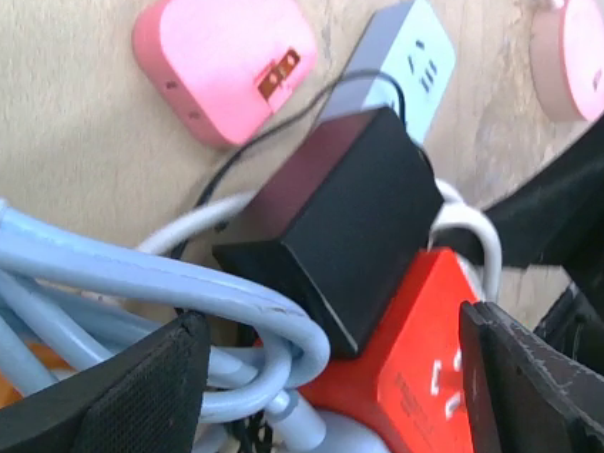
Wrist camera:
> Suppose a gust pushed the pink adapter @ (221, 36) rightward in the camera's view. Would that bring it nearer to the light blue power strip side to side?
Yes
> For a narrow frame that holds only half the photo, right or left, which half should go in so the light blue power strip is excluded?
Left
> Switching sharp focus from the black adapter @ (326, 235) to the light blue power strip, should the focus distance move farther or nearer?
Farther
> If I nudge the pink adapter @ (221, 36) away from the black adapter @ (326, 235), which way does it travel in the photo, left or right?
Left
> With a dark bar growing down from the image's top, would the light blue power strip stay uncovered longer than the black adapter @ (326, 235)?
No
